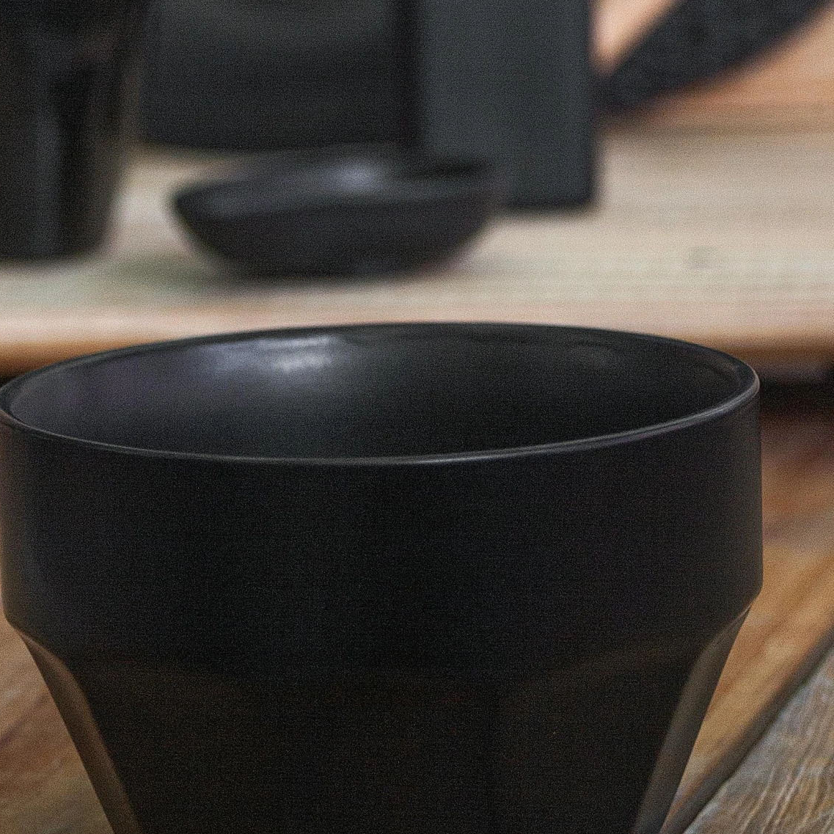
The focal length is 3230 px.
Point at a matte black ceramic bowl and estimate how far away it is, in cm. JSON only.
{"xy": [383, 599], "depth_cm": 54.4}
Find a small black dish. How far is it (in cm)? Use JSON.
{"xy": [342, 213], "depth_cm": 84.3}
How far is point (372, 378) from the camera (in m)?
0.607
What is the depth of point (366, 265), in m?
0.851
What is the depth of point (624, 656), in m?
0.552
